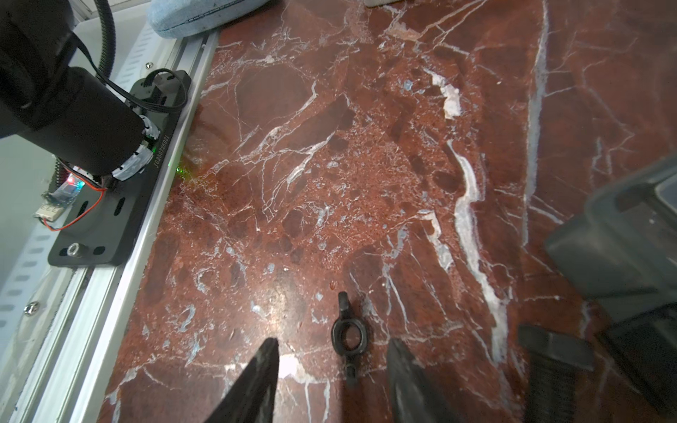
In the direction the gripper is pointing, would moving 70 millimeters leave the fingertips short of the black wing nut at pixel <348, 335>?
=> no
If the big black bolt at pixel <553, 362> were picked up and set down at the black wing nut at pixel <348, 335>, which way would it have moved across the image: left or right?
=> left
